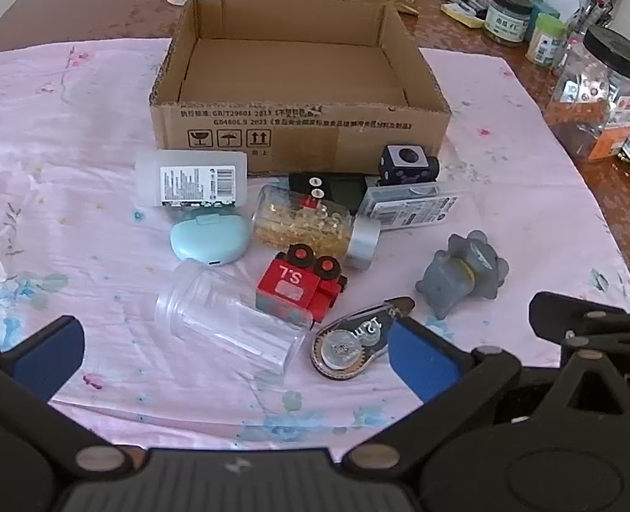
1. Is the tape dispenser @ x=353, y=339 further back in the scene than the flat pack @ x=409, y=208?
No.
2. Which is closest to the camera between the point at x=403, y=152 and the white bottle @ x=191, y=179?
The white bottle @ x=191, y=179.
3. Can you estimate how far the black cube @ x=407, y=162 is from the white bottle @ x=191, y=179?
172 millimetres.
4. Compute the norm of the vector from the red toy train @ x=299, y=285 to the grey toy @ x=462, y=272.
116 millimetres.
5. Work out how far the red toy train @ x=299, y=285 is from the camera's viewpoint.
311 millimetres.
